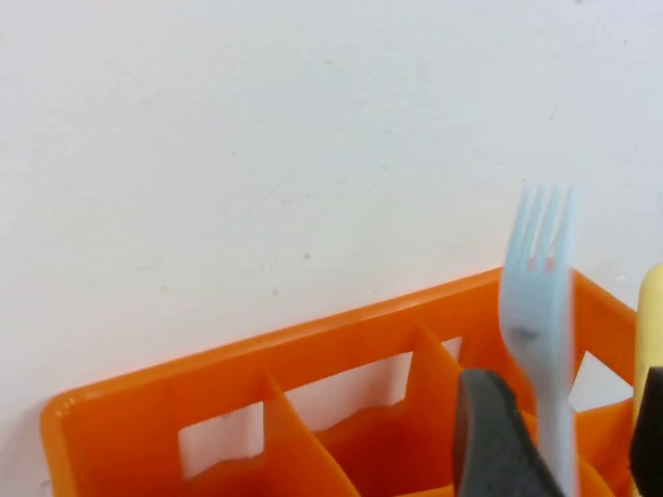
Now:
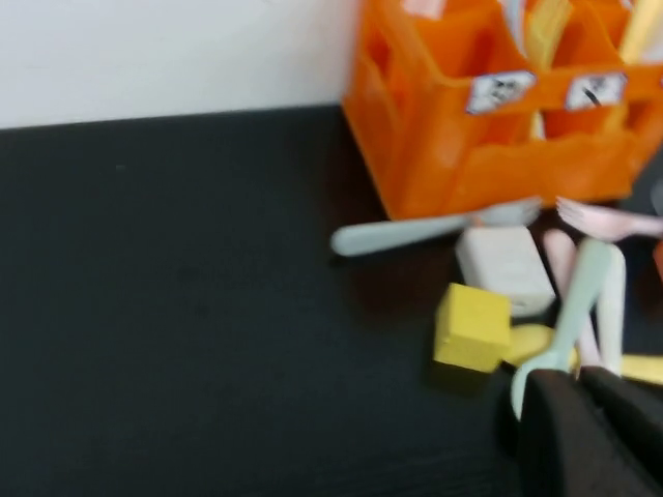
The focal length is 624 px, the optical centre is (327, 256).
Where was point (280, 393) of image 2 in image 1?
out of view
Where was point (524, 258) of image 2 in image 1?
out of view
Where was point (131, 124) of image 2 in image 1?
out of view
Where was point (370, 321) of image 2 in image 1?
out of view
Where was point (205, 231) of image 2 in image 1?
out of view
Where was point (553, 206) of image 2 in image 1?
out of view
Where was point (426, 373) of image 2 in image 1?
out of view
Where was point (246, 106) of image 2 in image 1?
out of view
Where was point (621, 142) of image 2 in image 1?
out of view
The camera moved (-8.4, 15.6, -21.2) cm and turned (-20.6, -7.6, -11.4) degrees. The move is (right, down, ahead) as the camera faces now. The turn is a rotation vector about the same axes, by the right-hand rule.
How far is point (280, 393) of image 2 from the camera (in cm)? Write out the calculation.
Same point in image 1: out of view, so can't triangulate
Depth ≈ 39.2 cm
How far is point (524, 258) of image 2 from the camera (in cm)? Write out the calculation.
Same point in image 1: out of view, so can't triangulate
Depth ≈ 44.4 cm
